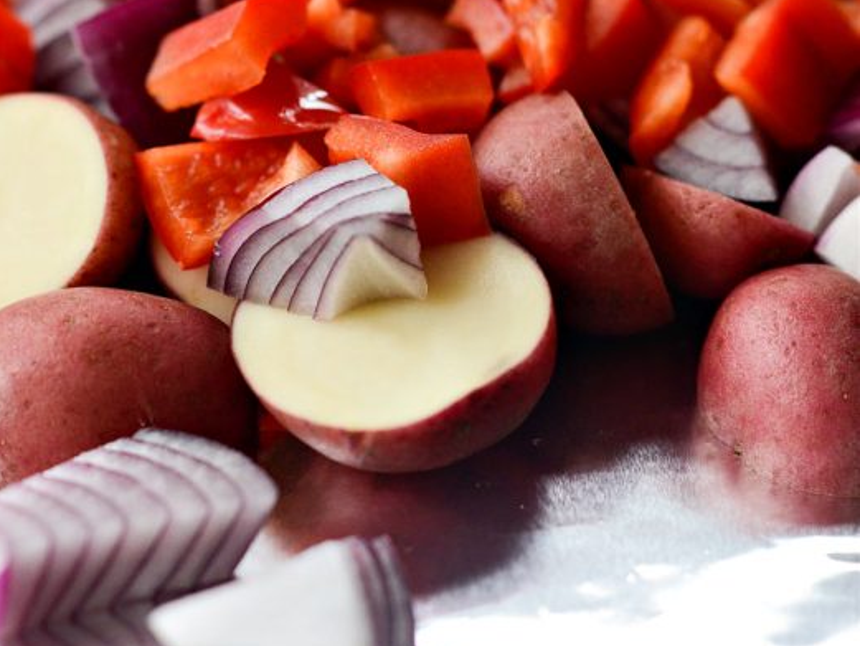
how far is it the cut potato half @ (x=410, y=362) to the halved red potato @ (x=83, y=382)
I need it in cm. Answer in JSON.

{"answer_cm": 5}

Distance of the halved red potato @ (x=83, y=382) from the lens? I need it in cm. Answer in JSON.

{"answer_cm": 38}

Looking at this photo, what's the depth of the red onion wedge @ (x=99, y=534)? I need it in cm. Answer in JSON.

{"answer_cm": 36}

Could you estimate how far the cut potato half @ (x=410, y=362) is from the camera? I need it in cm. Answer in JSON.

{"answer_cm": 38}

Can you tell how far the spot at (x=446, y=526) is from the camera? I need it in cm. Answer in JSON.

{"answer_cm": 38}

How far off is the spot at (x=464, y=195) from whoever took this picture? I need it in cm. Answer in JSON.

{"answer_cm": 40}

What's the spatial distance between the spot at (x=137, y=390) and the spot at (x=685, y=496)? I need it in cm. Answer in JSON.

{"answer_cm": 8}

